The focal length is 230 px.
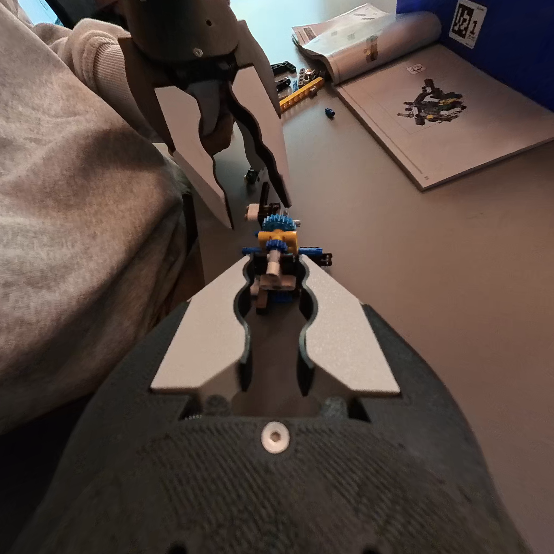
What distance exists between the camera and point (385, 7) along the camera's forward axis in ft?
1.13

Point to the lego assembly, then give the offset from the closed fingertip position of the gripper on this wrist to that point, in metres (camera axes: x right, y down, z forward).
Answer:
(277, 258), offset (0.000, 0.003, -0.013)

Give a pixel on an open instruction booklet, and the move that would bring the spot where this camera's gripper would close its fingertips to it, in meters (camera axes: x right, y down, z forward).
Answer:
(449,120), offset (0.164, -0.134, 0.068)

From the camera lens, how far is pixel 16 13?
227 mm

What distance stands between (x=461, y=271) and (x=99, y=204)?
0.944 ft

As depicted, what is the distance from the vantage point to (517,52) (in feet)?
0.67

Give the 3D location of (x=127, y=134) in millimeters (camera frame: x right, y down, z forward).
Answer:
(-145, -138, 226)

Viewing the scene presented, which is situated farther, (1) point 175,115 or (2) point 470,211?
(2) point 470,211

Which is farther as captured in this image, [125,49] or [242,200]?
[242,200]

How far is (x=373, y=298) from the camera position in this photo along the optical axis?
0.553ft

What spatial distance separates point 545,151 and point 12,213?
402 millimetres

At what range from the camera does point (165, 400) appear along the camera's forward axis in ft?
0.20

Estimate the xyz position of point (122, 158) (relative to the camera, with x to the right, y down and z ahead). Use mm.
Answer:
(-147, -112, 221)

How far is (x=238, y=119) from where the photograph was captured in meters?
0.18

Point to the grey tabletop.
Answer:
(419, 269)

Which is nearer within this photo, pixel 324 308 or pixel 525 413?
pixel 324 308

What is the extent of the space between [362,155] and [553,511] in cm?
26.4

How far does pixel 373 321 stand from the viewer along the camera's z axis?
3.34 inches

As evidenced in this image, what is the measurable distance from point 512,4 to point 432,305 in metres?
0.26

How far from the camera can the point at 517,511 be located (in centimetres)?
11.0
